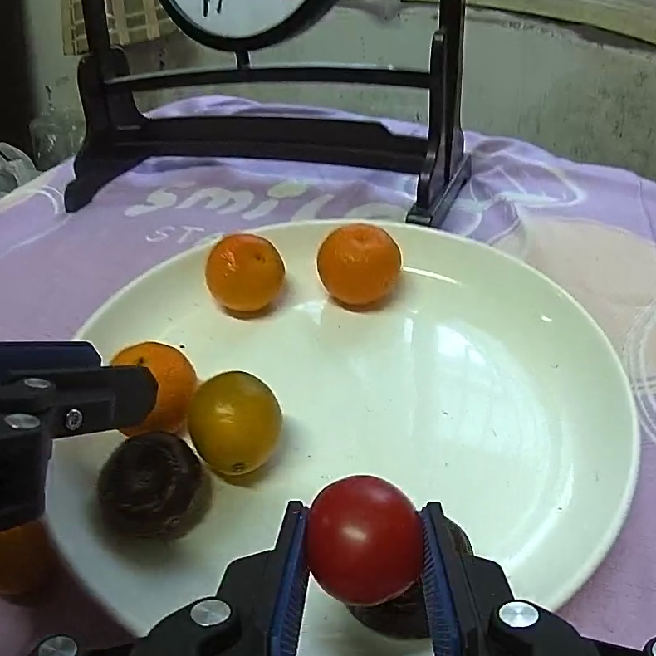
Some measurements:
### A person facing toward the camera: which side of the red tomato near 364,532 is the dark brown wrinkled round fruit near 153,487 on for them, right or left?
right

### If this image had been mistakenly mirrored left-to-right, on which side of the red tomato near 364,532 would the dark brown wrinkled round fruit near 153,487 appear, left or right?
right

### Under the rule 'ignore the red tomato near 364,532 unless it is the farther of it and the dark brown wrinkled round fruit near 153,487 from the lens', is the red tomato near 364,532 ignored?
yes

